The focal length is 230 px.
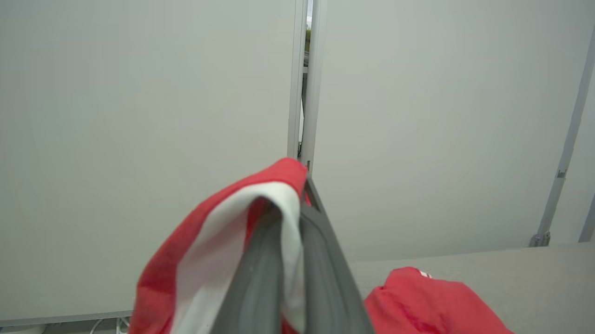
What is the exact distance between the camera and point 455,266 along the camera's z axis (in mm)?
420

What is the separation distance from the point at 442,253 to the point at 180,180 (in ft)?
3.150

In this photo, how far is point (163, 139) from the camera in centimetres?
53.4

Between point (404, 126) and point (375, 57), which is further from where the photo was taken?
point (404, 126)

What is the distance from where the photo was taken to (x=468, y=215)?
846mm

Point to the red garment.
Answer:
[208,241]

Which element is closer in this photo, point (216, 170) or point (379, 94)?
point (216, 170)

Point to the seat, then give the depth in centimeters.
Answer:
[534, 279], 37.7 centimeters

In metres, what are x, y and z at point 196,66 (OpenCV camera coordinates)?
(-0.225, -0.227, 0.516)

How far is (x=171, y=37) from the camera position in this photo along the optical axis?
0.489 metres

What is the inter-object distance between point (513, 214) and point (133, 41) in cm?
142.2

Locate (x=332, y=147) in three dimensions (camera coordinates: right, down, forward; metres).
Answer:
(0.105, -0.052, 0.647)

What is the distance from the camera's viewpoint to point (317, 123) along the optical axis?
620mm

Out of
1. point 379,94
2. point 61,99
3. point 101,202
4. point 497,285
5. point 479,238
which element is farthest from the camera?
point 479,238

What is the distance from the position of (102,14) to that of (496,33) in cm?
106.0

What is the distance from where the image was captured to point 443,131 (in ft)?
2.362

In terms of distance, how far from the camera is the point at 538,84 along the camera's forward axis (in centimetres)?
77.1

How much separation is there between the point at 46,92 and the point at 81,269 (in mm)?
432

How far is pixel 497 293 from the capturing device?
1.128 ft
